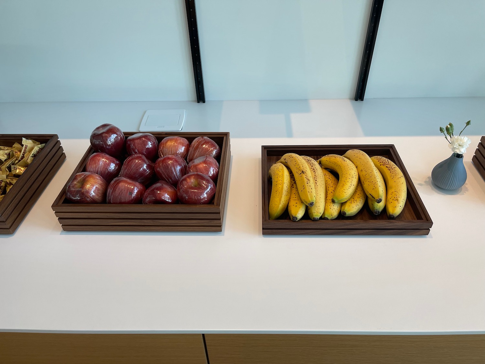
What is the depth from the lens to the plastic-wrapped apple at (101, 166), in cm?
96.5
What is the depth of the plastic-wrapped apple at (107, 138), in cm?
102.2
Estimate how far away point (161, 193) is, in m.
0.875
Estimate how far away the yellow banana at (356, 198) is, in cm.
90.6
